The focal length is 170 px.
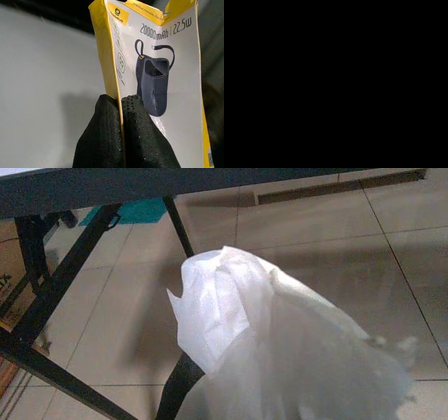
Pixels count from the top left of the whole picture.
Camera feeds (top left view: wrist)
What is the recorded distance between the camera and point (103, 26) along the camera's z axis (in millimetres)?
111

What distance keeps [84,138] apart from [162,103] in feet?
0.282

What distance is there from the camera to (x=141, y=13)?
0.146m

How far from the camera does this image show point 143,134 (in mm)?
64

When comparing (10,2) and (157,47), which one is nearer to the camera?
(157,47)

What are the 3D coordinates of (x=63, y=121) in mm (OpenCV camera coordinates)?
(-78, 59, 270)

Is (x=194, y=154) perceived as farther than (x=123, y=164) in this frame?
Yes

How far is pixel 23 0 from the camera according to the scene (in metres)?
1.010

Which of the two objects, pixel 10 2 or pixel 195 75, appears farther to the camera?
pixel 10 2

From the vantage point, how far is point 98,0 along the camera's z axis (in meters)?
0.119

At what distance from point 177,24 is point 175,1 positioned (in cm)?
2.2

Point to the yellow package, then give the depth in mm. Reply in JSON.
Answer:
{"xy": [160, 73], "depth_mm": 142}

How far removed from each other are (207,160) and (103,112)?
0.287ft

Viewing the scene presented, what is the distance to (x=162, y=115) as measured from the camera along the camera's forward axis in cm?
13.0

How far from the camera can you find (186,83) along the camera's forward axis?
0.131 meters

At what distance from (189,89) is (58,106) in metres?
0.228

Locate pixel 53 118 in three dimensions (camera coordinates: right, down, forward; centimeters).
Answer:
(-9.2, 5.4, 26.6)

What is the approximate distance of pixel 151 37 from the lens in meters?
0.150
